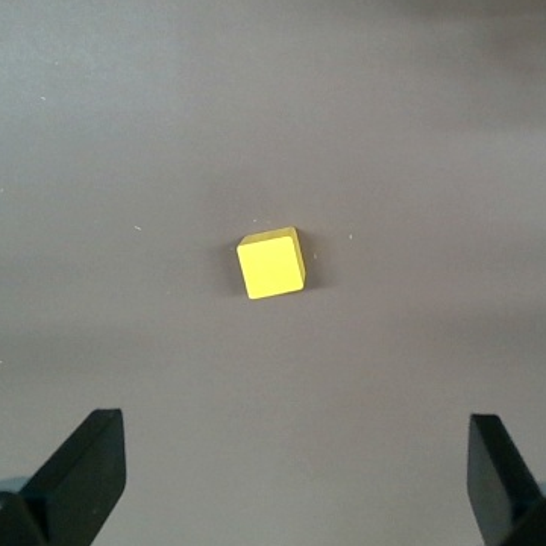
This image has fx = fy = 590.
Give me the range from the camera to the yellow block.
50.9 cm
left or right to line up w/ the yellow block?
left
